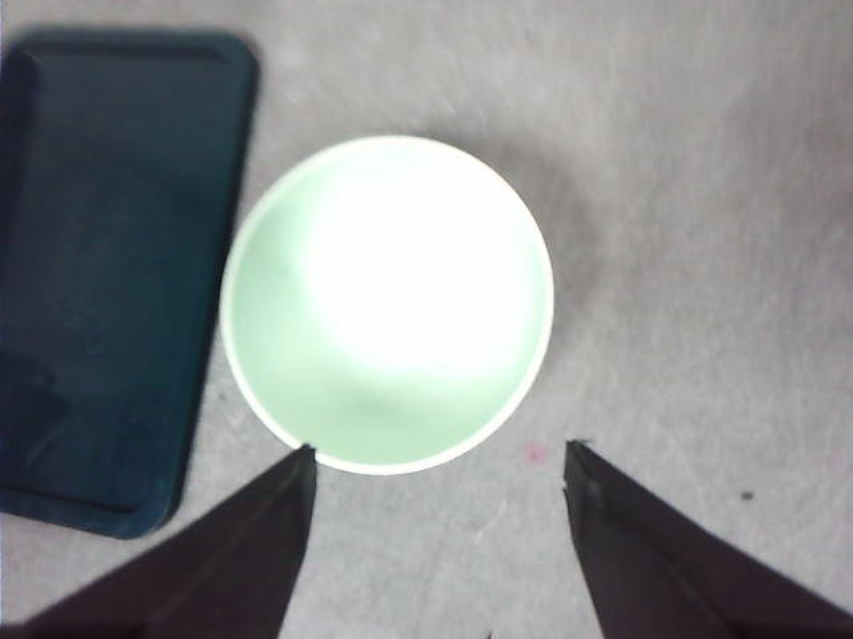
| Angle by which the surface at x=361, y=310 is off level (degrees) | 2 degrees |
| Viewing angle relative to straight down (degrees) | 12 degrees |
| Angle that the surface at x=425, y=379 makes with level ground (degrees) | 33 degrees |
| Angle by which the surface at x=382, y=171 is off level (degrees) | 76 degrees |
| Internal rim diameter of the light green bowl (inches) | 5.1 in |
